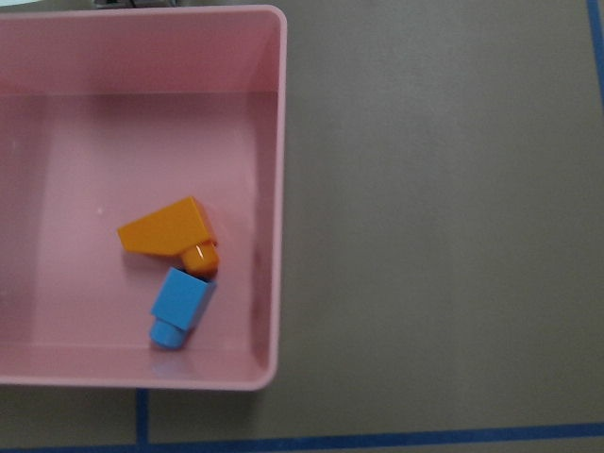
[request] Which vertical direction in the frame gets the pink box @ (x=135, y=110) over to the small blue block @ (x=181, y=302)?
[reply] Down.
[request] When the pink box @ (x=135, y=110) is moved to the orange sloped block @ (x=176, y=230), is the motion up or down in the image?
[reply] Down.
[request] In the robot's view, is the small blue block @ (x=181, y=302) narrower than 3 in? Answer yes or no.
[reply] Yes.
